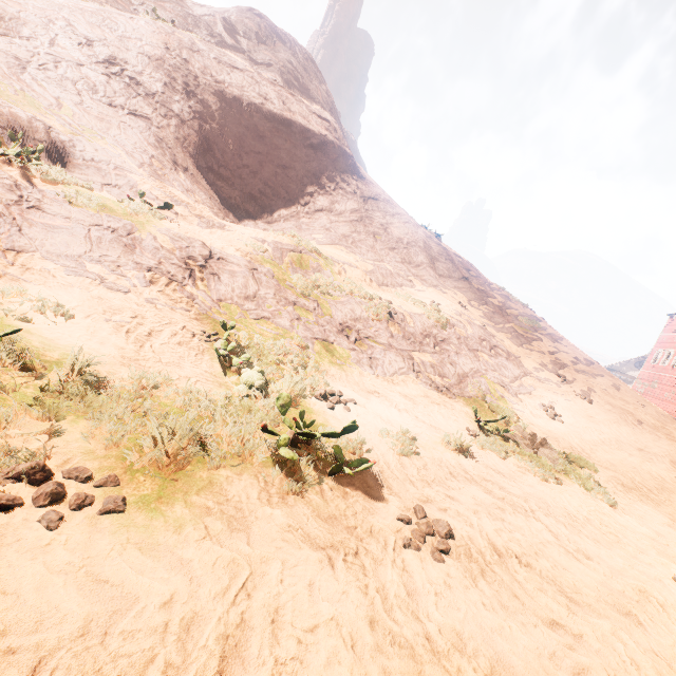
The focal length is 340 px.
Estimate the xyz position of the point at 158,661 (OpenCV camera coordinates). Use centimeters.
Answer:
(-83, 150, 157)

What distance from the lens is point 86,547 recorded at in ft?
6.36

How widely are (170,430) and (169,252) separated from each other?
186 inches

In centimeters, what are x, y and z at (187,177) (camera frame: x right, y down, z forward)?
(-501, -533, 1126)

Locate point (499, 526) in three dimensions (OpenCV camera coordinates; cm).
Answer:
(186, 218, 390)

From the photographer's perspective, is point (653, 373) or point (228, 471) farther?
point (653, 373)

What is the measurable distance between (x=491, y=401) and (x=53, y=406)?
917cm

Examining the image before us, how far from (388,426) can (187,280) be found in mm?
4604

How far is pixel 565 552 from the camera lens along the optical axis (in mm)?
3902

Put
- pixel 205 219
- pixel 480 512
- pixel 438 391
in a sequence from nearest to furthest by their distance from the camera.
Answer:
pixel 480 512, pixel 438 391, pixel 205 219

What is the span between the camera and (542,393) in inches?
445

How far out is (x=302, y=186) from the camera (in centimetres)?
1560

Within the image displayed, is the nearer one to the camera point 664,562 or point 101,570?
point 101,570

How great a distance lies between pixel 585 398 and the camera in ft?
38.9

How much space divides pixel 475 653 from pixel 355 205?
16.7 meters

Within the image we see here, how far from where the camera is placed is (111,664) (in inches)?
58.7

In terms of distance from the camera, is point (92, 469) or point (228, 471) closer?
point (92, 469)

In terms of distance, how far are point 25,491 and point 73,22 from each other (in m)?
16.0

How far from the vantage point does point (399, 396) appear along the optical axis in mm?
7344

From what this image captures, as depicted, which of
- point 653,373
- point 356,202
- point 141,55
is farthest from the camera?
point 653,373

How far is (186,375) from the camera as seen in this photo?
4469mm

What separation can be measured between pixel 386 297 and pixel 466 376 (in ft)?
11.3

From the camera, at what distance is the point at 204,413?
12.4ft
